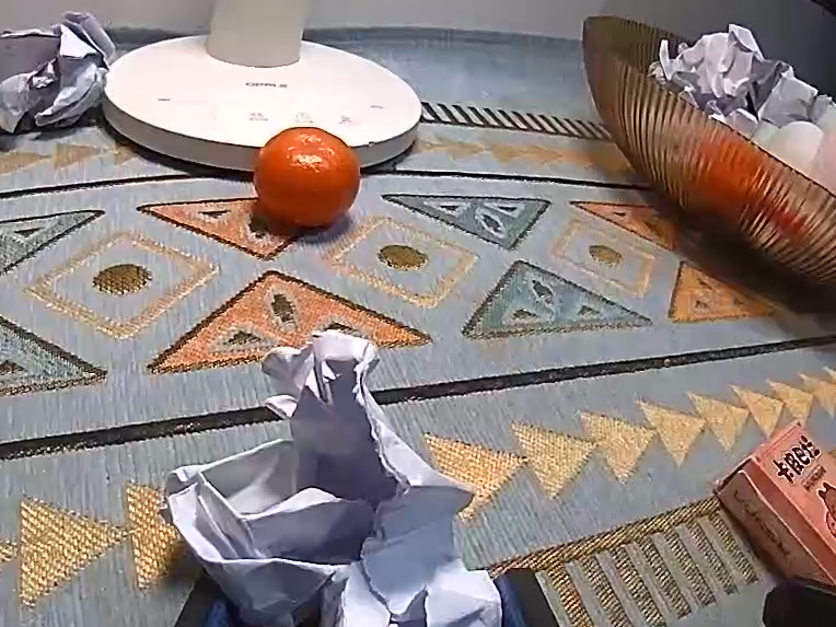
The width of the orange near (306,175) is 3.9 cm.
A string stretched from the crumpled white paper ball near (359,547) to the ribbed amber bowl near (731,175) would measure 25.0 cm.
